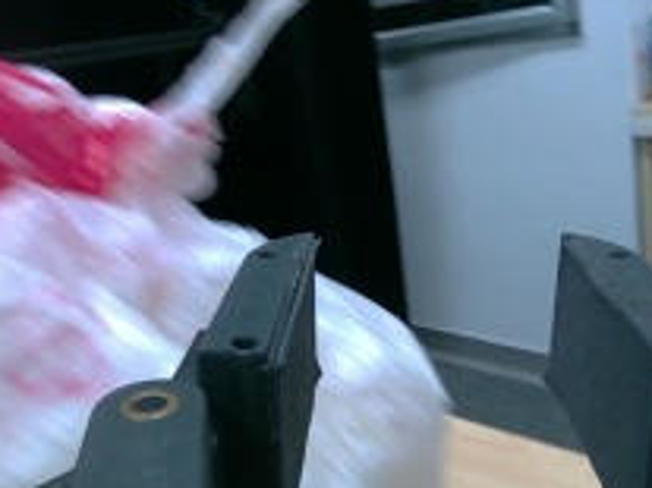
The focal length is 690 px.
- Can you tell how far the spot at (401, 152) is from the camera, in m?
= 1.895
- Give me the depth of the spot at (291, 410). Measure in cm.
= 8.0
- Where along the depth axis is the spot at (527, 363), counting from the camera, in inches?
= 71.0
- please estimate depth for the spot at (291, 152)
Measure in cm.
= 168.8
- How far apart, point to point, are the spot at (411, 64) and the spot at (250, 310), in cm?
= 177.4
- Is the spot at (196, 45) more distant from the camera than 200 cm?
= no
